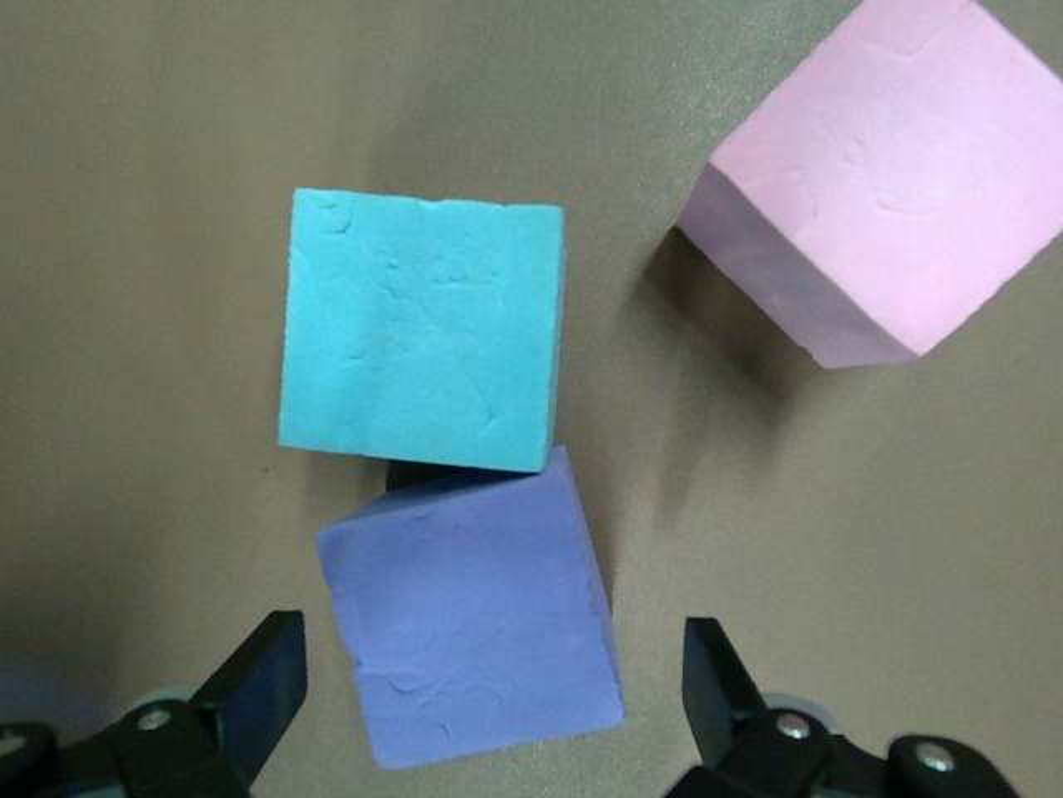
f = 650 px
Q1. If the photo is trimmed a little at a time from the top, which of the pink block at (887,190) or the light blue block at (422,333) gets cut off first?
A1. The pink block.

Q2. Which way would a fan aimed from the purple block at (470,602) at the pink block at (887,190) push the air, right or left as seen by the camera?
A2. Right.

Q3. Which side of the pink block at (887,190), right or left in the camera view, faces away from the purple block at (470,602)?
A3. Right.

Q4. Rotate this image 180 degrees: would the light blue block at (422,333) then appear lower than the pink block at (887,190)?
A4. No.

